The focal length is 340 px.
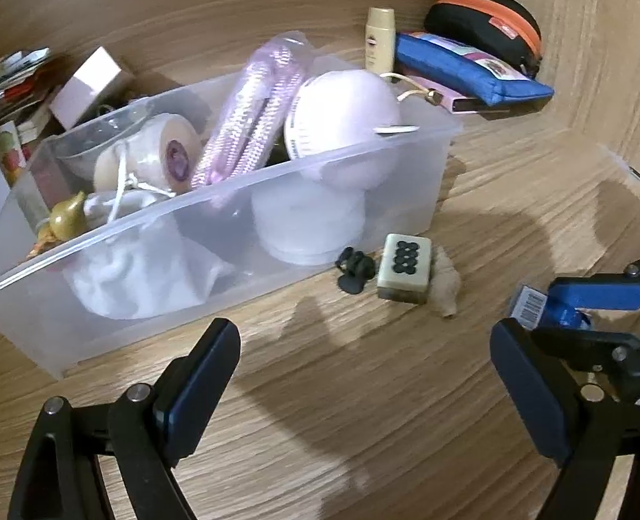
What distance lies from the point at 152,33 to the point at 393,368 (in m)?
0.363

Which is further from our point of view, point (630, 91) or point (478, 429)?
point (630, 91)

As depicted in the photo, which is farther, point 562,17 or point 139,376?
point 562,17

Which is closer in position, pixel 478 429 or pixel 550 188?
pixel 478 429

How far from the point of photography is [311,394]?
143 mm

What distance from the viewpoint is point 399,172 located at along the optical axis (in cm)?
15.6

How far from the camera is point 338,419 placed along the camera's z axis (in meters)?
0.133

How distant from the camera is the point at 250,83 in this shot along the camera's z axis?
0.137 m

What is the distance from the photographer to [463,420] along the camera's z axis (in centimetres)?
12.5

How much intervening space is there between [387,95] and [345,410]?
0.480 ft

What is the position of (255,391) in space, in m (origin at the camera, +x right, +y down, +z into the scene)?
(-0.030, 0.060, 0.146)

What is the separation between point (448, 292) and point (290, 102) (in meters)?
0.122

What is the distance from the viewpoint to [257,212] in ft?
0.455

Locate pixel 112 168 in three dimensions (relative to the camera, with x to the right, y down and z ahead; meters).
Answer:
(-0.139, -0.055, 0.189)

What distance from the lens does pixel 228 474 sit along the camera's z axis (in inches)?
4.69

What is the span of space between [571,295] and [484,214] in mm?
89

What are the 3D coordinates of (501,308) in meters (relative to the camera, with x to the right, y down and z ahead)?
(0.095, 0.027, 0.161)

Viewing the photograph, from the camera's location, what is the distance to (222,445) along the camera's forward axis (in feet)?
0.420

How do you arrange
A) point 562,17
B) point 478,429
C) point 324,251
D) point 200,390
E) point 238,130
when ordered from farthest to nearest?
1. point 562,17
2. point 324,251
3. point 238,130
4. point 478,429
5. point 200,390

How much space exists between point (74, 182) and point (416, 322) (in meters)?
0.283

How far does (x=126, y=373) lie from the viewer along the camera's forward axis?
0.152m

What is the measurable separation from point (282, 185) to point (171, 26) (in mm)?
281

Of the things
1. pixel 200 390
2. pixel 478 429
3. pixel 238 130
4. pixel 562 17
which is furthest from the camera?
pixel 562 17
